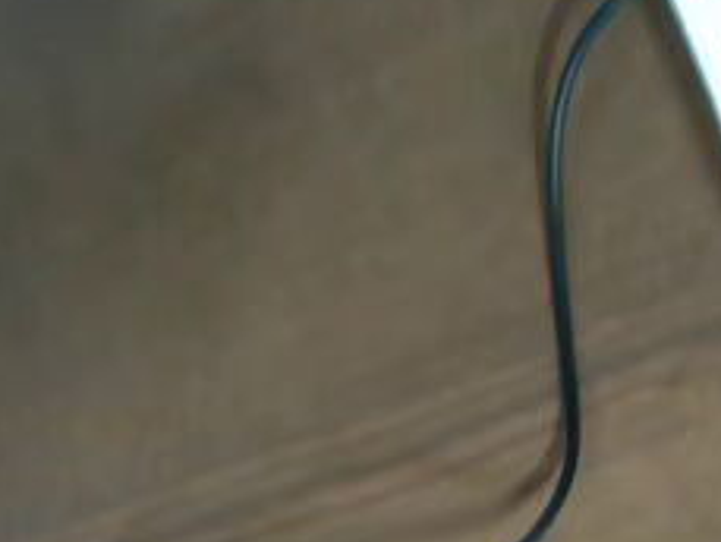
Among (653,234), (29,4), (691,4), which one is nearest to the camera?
(691,4)

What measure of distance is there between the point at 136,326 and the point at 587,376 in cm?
17.3

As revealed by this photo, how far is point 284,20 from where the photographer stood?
15.46 inches

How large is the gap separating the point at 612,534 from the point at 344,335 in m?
0.116

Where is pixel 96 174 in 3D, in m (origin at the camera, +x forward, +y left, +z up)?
(0.417, 0.098, 0.036)

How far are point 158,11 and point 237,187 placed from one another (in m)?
0.078

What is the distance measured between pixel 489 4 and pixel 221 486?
19.6 centimetres

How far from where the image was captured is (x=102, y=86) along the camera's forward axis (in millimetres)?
422

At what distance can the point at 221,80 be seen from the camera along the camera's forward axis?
1.313 ft

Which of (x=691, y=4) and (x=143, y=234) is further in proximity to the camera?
(x=143, y=234)

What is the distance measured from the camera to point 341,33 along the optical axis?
382 millimetres

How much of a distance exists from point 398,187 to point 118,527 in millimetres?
165

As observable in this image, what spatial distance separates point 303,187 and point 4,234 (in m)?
0.130

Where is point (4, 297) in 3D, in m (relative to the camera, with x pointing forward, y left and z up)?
(0.428, 0.136, -0.012)

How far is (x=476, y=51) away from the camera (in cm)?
36.0

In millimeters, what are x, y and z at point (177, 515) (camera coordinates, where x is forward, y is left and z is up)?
(385, 66, -90)

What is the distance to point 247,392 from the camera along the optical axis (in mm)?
379

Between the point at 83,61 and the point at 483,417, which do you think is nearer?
the point at 483,417

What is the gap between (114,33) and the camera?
1.385 feet

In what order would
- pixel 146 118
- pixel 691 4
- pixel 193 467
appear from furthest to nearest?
1. pixel 146 118
2. pixel 193 467
3. pixel 691 4

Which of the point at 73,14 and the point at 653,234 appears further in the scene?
the point at 73,14

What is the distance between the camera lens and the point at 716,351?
31.4 centimetres

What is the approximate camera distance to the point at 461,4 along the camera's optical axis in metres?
0.365
